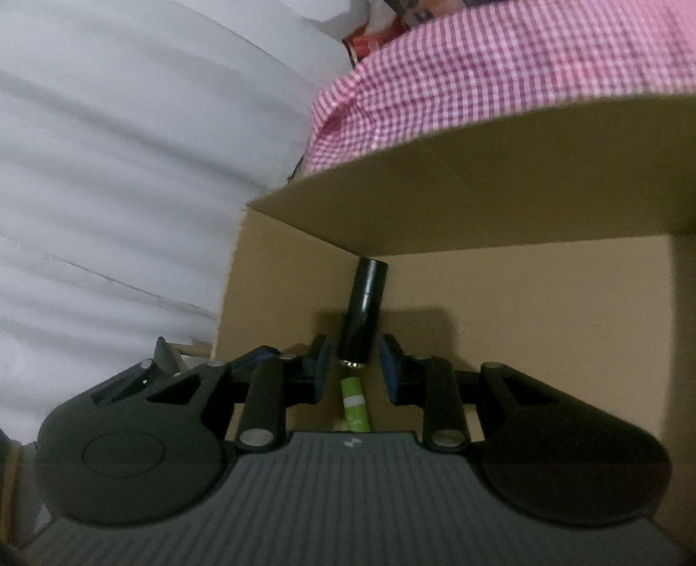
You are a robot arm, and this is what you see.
What's the depth to the cardboard box at column 543, row 314? (Unit: cm) No need to be exact. Answer in JSON.
=> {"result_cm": 17}
What's the depth to point column 362, row 53? (Unit: cm) No need to be exact. Answer in JSON.
=> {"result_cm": 101}
What's the depth to point column 186, row 169? (Unit: cm) No need to be exact. Answer in JSON.
=> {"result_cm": 101}
